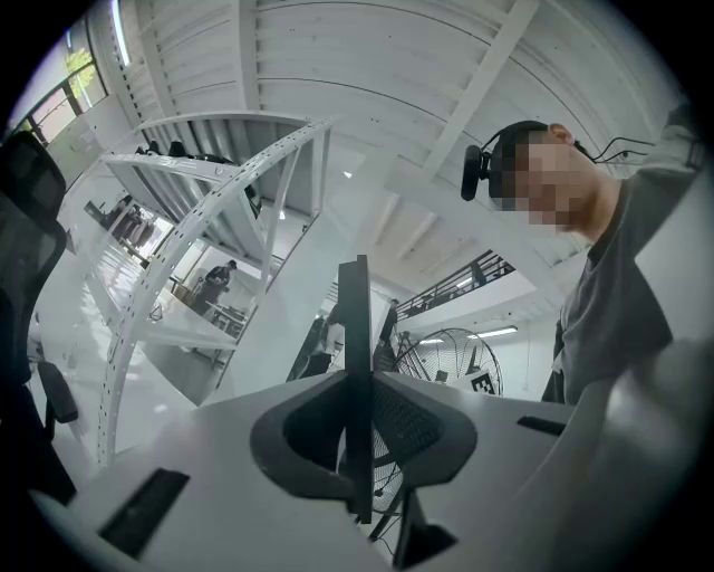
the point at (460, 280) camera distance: 3.67 metres
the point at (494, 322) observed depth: 2.91 metres
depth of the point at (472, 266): 3.36 metres
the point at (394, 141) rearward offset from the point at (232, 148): 0.55 metres
